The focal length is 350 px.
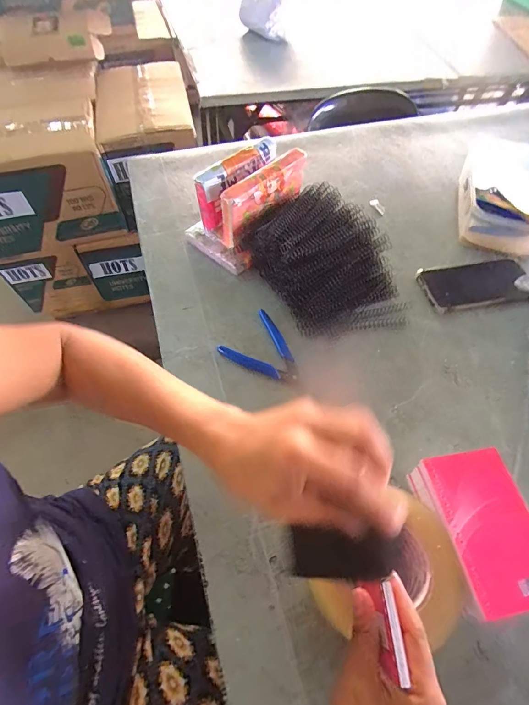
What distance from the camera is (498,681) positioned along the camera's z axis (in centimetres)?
31.1

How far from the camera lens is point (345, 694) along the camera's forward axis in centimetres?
22.8

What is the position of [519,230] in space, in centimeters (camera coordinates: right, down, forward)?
(41.1, -19.7, 57.2)

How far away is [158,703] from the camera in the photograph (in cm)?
37.3

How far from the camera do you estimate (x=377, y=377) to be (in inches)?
18.07

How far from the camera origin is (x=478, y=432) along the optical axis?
1.410 feet

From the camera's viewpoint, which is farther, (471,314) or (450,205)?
(450,205)

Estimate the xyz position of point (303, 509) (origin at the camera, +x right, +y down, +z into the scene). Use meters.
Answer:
(0.024, 0.097, 0.219)

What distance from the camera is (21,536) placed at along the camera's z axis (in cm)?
24.8

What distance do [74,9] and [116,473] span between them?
1.865 meters

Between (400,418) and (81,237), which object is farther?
(81,237)

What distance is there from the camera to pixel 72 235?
47.55 inches

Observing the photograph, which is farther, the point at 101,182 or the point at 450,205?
the point at 101,182

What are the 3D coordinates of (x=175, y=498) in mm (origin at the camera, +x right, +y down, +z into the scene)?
(-127, 209, 507)

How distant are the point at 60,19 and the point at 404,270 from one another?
1808 millimetres

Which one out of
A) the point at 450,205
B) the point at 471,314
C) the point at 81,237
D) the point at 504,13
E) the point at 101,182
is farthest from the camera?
the point at 504,13

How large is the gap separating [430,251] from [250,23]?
149.1cm

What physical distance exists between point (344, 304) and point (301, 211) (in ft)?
0.480

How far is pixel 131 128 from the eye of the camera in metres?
1.169

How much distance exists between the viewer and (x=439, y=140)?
2.578ft

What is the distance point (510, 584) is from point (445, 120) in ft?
3.075

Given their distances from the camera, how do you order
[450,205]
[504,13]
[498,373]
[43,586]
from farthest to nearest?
[504,13] → [450,205] → [498,373] → [43,586]

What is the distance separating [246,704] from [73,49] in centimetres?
185.6
